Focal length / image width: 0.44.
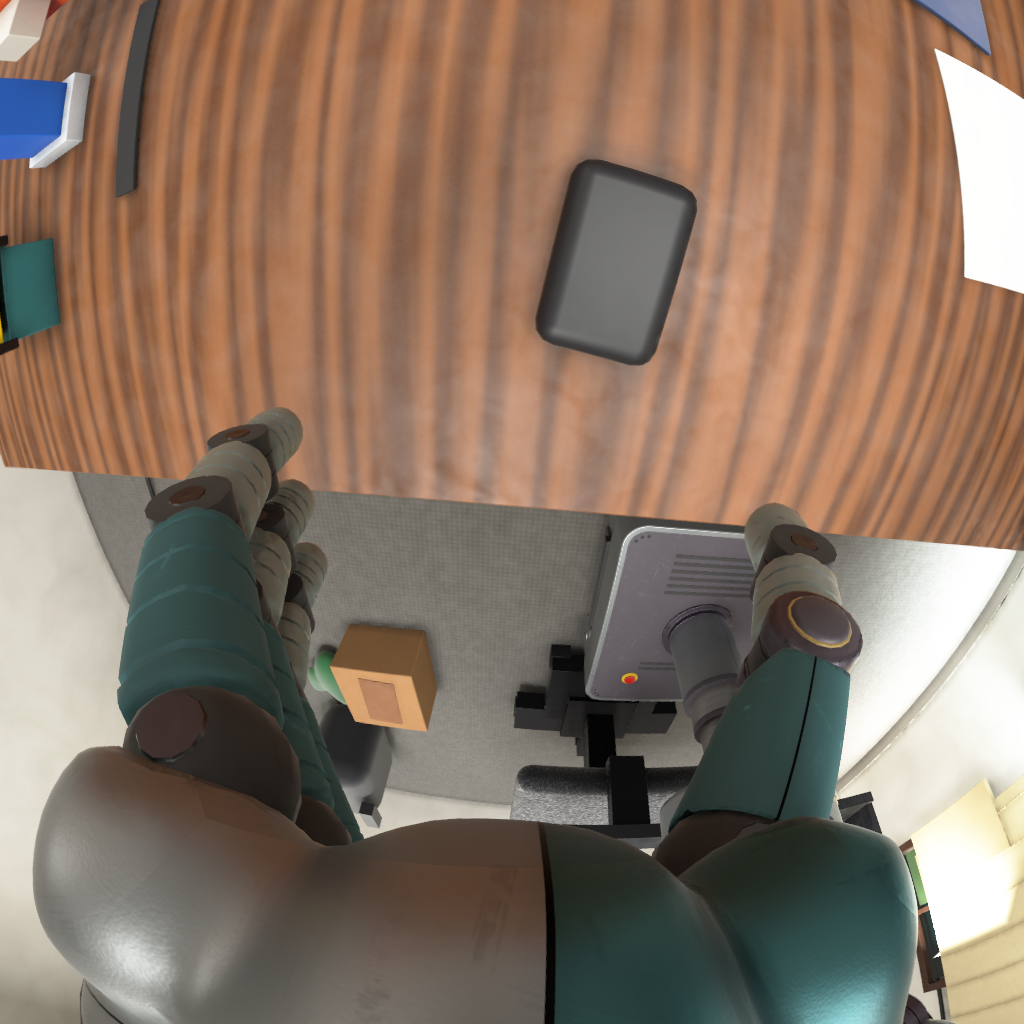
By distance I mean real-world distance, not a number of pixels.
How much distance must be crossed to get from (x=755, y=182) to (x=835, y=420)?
21.4 centimetres

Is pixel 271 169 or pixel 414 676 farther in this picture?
pixel 414 676

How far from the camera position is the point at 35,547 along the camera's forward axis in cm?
114.8

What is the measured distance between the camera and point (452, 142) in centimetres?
24.6

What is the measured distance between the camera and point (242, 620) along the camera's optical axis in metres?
0.073

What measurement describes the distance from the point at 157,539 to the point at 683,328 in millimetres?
340

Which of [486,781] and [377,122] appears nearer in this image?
[377,122]

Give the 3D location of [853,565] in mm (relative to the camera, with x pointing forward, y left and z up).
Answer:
(1291, -1220, -191)

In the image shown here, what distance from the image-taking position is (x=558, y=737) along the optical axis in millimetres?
1885

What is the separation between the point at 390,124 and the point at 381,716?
5.599 ft

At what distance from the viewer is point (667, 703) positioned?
5.257 feet

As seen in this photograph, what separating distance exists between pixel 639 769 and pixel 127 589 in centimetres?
240.6

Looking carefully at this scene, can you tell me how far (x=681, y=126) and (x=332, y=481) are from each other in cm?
41.7

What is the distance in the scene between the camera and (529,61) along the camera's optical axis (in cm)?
20.7

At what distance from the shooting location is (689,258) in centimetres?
27.8

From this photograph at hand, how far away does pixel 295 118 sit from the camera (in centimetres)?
23.0

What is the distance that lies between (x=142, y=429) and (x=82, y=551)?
193.4 cm

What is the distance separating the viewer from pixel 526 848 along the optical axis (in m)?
0.038

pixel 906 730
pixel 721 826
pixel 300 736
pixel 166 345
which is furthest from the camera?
pixel 906 730

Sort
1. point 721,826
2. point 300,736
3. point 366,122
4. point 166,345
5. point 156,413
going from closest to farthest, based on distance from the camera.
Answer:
point 721,826, point 300,736, point 366,122, point 166,345, point 156,413

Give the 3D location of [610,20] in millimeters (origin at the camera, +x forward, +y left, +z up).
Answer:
(181, -71, 354)

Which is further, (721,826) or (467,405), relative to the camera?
(467,405)

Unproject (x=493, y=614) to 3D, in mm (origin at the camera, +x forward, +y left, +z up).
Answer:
(1498, 62, -345)
